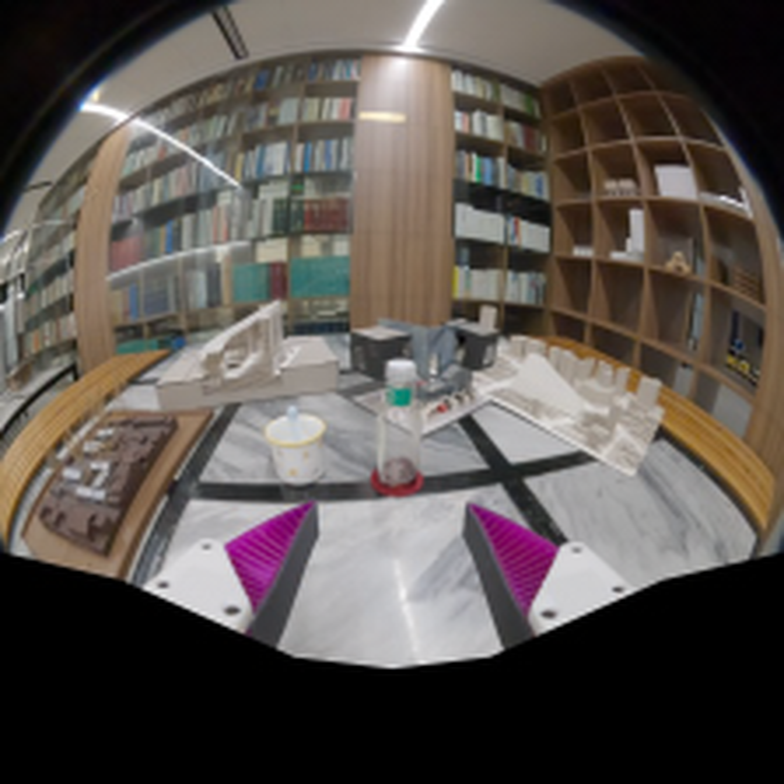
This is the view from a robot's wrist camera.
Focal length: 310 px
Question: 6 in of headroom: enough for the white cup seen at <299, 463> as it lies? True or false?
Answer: true

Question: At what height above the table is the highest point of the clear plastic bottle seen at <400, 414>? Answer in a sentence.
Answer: Its top is 8.2 in up.

